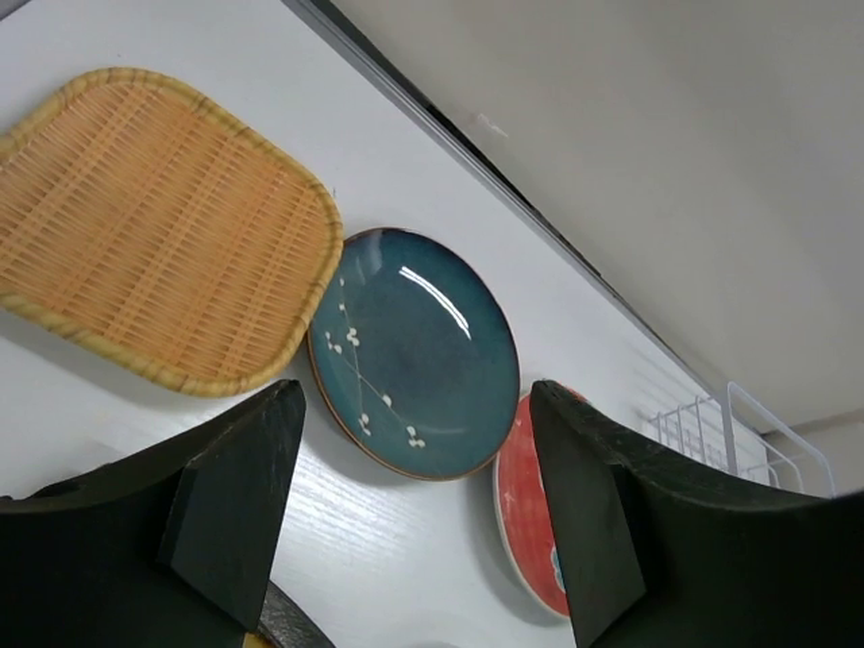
What is the forward (approach-axis) distance from the jaw tips to the plate at (412, 350)? Answer: About 190 mm, forward only.
Does the plate at (412, 350) appear on the left or right relative to the tool tip? Answer: Left, no doubt.
